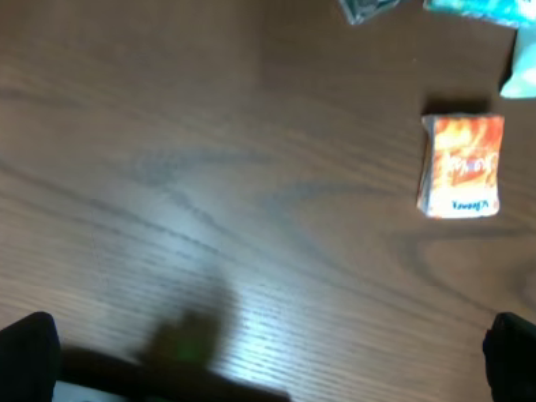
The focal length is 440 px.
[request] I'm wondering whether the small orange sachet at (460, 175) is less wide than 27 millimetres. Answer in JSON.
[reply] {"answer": false}
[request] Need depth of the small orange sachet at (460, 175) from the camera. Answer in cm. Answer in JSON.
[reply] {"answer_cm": 30.8}
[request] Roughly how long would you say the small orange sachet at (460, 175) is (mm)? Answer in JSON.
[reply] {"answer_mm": 73}
